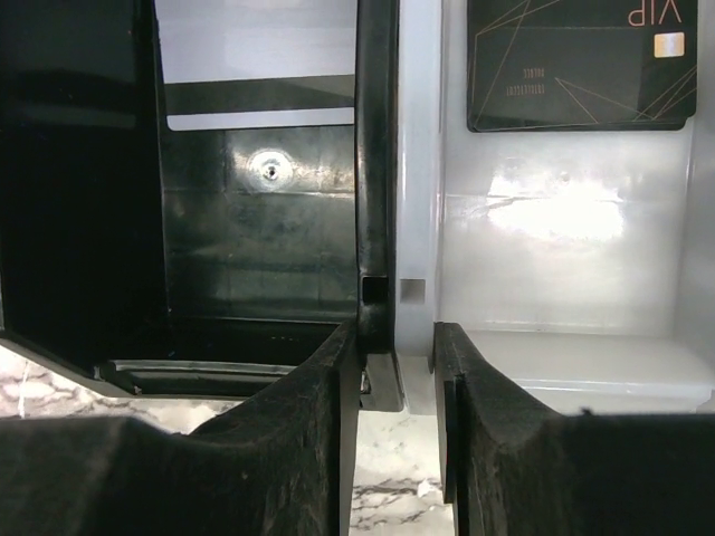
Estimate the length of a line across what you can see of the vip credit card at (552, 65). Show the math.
Physical span ≈ 8.6 cm
Edge pixels: (468, 65), (696, 65)
Span in the image = 696 - 468 = 228 px
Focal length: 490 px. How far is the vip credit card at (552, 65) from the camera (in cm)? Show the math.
Depth = focal length * physical span / span in the image = 490 * 8.6 / 228 = 18.5 cm
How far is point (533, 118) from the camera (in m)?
0.187
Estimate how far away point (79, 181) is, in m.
0.165
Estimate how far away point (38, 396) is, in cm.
22.7
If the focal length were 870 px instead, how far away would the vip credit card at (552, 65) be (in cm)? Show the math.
Depth = focal length * physical span / span in the image = 870 * 8.6 / 228 = 32.8 cm
